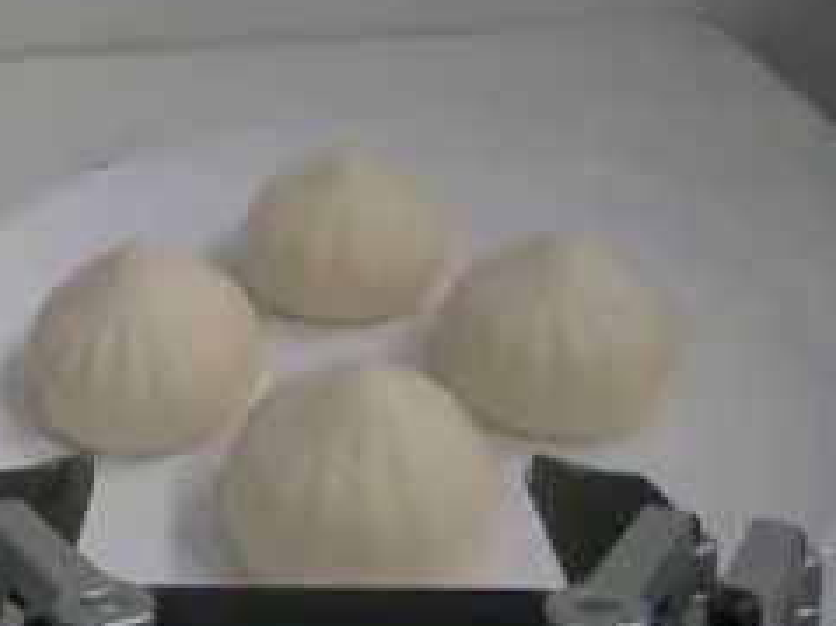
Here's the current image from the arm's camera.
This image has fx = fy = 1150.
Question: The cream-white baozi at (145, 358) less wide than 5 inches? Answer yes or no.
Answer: Yes

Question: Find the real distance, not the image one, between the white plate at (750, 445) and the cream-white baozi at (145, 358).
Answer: Roughly 8.0 inches

